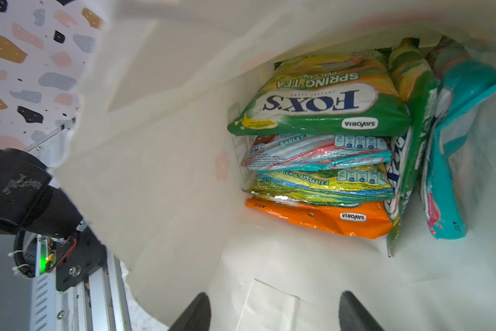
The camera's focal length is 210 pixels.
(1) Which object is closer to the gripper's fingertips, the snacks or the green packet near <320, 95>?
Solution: snacks
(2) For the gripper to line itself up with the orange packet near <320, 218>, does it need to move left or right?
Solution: right
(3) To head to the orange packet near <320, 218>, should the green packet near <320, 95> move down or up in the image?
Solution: down
